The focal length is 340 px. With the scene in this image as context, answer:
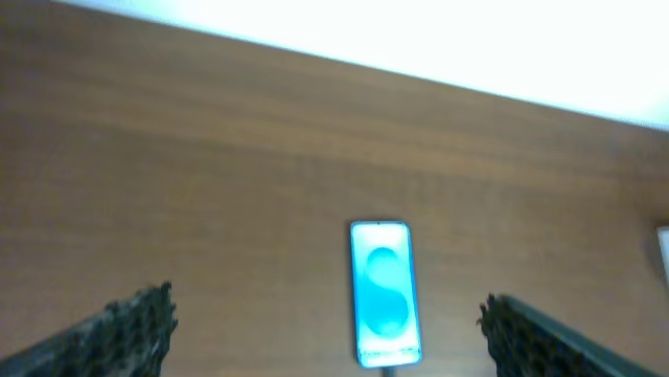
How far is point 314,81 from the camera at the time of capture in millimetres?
458

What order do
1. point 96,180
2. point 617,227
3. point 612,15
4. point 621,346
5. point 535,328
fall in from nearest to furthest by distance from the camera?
point 535,328 < point 96,180 < point 612,15 < point 621,346 < point 617,227

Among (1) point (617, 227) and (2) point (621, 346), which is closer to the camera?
(2) point (621, 346)

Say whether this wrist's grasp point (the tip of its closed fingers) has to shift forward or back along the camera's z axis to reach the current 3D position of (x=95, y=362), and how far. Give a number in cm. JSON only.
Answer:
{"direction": "back", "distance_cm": 2.5}

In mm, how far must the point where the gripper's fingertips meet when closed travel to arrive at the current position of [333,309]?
304

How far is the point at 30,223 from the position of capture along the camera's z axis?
332 mm

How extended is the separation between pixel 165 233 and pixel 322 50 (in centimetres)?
30.7

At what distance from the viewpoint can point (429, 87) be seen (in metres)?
0.506

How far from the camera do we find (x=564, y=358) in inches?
2.84

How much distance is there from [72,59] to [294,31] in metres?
0.259

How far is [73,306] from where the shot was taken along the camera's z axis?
0.322 m

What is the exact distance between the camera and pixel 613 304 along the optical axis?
1.577 ft

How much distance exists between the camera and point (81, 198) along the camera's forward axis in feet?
1.146

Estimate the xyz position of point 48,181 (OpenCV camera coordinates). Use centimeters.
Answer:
(-29.5, -0.8, 34.6)

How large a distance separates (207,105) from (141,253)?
18.5 centimetres

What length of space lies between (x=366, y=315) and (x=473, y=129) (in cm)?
31.2

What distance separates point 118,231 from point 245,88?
0.219 meters

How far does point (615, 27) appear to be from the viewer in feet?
1.322

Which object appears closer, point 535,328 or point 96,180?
point 535,328

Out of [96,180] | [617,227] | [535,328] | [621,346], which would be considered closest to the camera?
[535,328]

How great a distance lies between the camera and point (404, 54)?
468 mm

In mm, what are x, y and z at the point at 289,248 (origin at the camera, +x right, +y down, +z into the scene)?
(-53, 68, 388)

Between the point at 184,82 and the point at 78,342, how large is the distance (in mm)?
405

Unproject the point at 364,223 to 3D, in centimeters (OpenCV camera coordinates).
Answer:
(3.6, 4.2, 41.8)

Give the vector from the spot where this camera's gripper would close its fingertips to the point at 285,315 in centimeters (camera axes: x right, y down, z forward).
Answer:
(-5.2, 10.3, 27.2)

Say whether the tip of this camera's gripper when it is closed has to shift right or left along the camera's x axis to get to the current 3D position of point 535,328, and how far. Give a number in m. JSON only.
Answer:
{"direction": "right", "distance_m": 0.050}

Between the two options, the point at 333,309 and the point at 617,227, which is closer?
the point at 333,309
